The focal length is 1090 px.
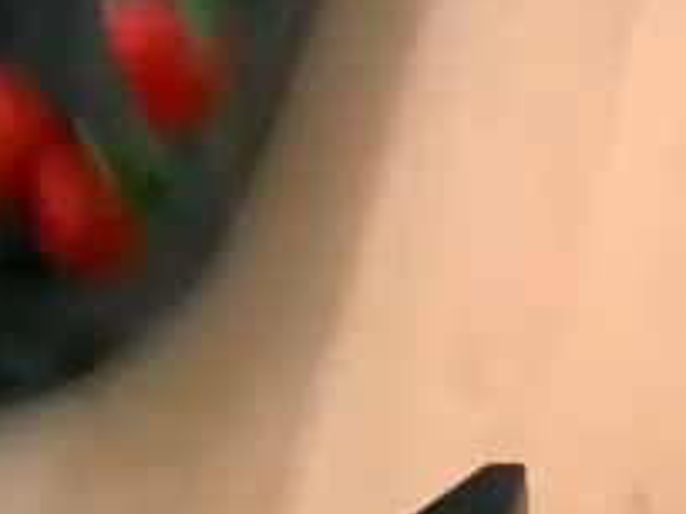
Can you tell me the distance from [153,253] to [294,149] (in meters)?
0.065

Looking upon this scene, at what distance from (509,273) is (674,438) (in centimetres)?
5.1

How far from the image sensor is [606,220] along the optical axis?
0.239 m

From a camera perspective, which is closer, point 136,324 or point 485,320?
point 136,324

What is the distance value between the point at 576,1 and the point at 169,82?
0.093m

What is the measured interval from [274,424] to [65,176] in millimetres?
69

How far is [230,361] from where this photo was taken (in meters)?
0.249

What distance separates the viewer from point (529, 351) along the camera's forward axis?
0.771 feet

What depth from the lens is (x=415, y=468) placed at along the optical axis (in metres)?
0.234

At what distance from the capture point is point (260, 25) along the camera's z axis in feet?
0.707

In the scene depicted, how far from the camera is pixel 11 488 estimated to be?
0.253 metres

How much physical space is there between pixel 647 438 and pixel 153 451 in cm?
10.7

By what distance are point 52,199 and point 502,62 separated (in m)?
0.102

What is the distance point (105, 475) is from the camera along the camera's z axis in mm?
249

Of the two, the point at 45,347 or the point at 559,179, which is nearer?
the point at 45,347

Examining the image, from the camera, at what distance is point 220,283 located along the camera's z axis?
255mm

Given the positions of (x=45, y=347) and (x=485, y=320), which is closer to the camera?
(x=45, y=347)

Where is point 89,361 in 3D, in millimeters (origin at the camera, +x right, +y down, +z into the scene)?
(-43, 19, 205)

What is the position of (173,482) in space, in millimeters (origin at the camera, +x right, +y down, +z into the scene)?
(-35, 49, 245)

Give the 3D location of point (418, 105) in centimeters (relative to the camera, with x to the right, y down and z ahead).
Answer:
(1.8, -3.5, 25.6)

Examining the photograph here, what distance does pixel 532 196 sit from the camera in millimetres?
244
